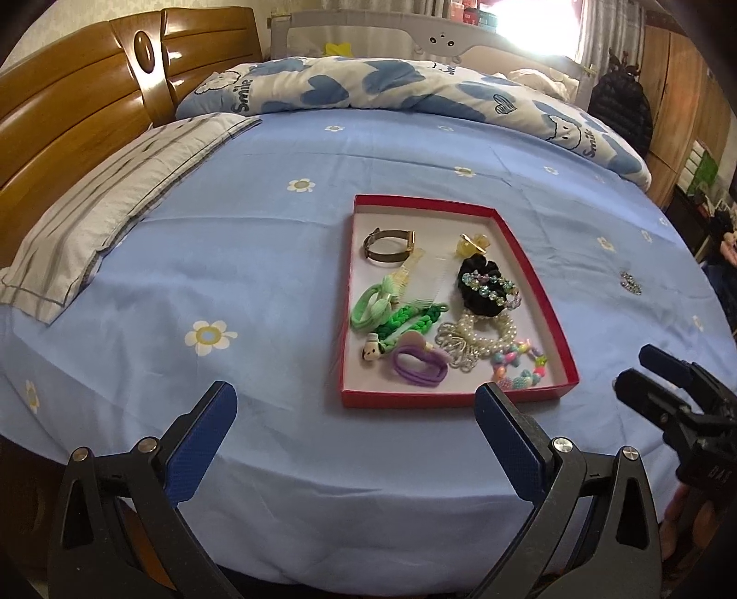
How far back from the lens is the blue-and-white duvet at column 368, row 87? Measure in cm. (Use can't see it if it's out of view.)
=> 70.9
Let me know how far beyond point column 424, row 400 point column 181, row 232 sits along the viewing direction. Measure in cm.
=> 16.2
Is point column 346, row 496 at a shallower depth than the red-rimmed tray at column 454, row 400? (Use can't see it if it's out of view.)
=> yes
Which has the larger distance to the camera, point column 229, row 118 or the black scrunchie? (Use can't see it if it's out of view.)
=> point column 229, row 118
